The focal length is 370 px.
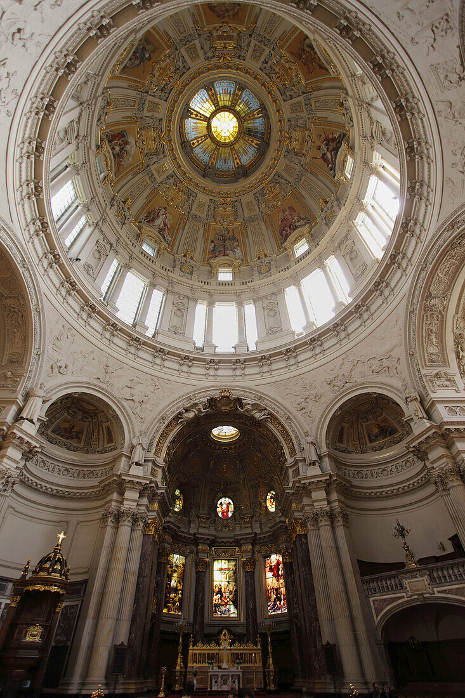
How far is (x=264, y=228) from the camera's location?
28.5m

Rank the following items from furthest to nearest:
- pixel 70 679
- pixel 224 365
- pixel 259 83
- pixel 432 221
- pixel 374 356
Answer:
pixel 259 83
pixel 224 365
pixel 374 356
pixel 432 221
pixel 70 679

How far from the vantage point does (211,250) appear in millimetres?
28641

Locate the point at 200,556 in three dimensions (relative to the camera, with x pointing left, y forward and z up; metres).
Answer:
(1.73, 20.39, -11.30)

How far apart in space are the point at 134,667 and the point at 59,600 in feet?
11.8

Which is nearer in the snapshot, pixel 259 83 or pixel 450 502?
pixel 450 502

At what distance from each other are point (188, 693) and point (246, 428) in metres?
14.0

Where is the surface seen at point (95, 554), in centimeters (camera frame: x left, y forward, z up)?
(533, 1454, -798)

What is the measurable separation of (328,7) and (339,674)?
70.3ft

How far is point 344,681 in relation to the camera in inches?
460

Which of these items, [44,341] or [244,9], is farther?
[244,9]

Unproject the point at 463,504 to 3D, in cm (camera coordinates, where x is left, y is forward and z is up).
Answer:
(-724, 1173, -489)

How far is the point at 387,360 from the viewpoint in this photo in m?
16.4

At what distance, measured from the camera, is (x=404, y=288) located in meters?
16.0

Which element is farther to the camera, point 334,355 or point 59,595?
point 334,355

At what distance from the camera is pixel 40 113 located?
12617mm

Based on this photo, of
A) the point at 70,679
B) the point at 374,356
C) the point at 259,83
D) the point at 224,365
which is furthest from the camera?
the point at 259,83

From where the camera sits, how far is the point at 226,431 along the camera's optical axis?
2222cm

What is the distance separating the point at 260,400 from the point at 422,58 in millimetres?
14661

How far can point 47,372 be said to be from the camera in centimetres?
1512

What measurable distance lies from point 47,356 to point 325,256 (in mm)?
16544

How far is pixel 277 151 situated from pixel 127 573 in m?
27.2

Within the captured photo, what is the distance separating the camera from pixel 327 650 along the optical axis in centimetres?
1225
